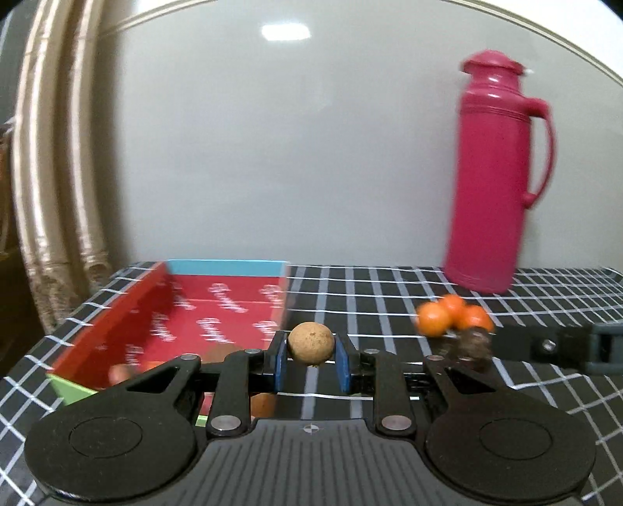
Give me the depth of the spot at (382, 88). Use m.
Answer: 0.414
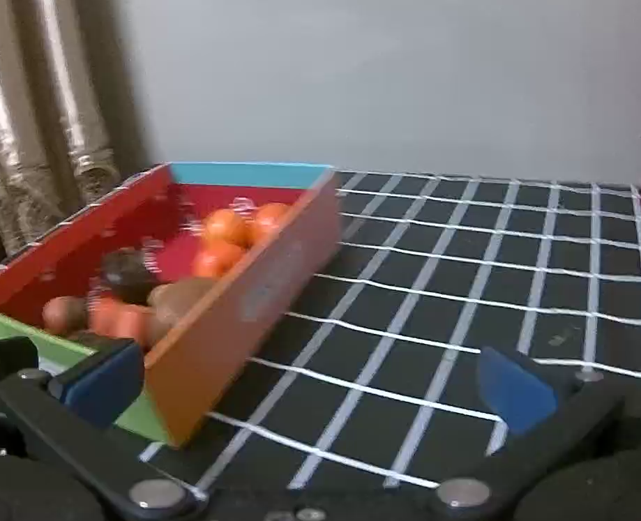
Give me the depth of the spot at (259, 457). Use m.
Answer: 0.236
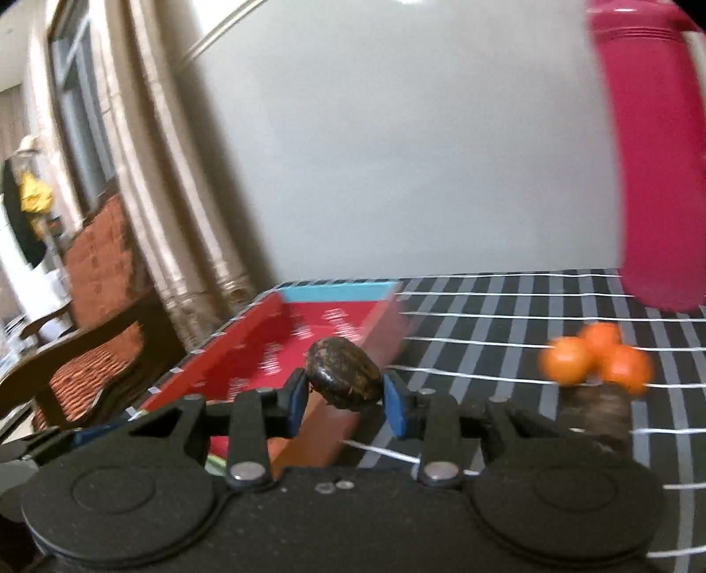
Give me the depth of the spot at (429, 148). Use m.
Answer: 0.406
